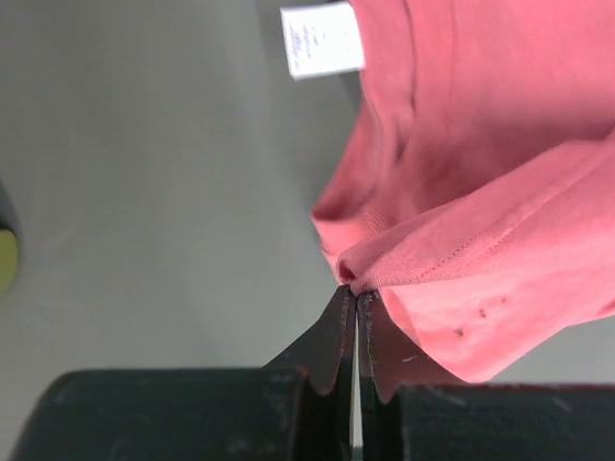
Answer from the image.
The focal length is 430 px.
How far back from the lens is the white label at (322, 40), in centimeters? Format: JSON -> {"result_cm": 18.0}
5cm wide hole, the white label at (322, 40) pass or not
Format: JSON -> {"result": true}
